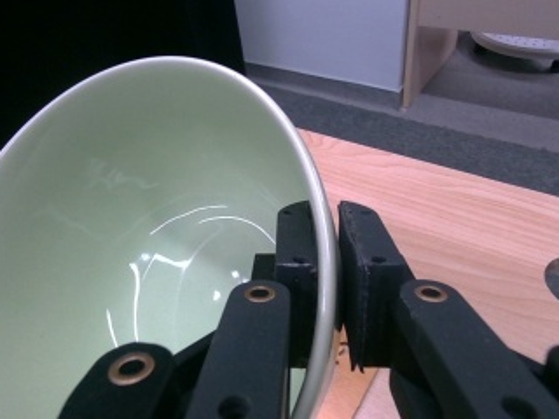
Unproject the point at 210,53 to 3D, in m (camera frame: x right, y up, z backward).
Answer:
(-0.266, 0.606, -1.473)

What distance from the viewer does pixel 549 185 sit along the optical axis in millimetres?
1098

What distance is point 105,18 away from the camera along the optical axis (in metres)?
1.159

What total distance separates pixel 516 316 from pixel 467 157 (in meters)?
1.128

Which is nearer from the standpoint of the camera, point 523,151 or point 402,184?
point 402,184

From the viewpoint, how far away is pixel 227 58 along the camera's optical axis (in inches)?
57.74

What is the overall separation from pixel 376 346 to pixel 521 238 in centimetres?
27.2

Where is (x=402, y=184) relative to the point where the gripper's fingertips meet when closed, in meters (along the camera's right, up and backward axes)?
(0.102, 0.032, -0.237)

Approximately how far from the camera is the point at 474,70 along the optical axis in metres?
1.629

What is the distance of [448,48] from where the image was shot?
168.3 centimetres

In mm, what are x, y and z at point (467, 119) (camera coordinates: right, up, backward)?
(704, 337, -1390)

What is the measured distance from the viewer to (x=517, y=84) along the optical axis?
150.8 cm

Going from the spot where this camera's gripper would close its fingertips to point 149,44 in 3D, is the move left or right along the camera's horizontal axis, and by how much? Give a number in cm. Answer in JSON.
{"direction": "left", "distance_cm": 45.8}

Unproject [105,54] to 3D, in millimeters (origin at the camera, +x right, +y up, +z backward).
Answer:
(-541, 483, -1194)

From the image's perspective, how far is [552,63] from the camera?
1.537m

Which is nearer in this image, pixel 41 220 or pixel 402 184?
pixel 41 220

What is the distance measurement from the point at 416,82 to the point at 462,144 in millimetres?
355

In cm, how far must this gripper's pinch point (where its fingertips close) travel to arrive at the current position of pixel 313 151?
30.4

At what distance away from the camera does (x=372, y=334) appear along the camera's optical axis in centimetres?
7.4

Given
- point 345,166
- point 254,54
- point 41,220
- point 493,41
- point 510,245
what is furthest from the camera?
point 254,54

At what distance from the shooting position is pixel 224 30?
1386 millimetres

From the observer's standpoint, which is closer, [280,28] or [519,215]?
[519,215]

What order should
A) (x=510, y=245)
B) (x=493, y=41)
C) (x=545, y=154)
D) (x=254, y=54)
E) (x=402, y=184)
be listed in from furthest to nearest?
(x=254, y=54) > (x=493, y=41) > (x=545, y=154) > (x=402, y=184) > (x=510, y=245)

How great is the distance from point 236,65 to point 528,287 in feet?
4.598

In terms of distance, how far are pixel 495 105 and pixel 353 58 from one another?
578 mm

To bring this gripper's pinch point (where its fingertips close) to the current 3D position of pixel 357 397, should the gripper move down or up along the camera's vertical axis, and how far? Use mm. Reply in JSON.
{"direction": "down", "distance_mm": 104}

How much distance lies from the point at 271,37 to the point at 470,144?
37.88 inches
